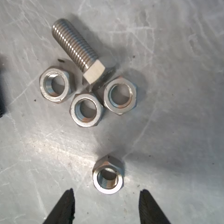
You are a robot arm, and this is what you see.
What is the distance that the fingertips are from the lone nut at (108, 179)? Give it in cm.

3.4 centimetres

